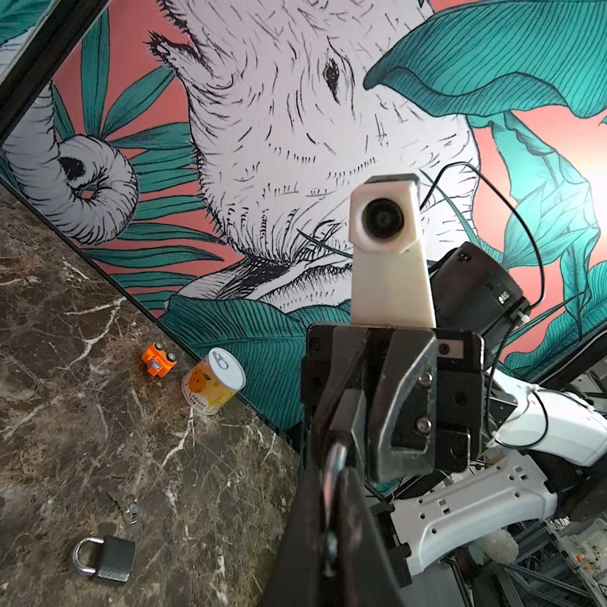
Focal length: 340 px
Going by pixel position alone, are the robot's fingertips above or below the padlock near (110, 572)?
above
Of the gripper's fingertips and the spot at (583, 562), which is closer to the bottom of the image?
the spot at (583, 562)
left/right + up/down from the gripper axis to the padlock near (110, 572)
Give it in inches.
7.3in to the left, 9.7in down
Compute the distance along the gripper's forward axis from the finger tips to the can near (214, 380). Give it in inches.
13.3in
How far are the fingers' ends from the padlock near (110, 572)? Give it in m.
0.324m
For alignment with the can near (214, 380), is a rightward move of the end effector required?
no
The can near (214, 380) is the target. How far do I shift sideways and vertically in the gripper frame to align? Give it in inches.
6.4in to the left, 9.7in down
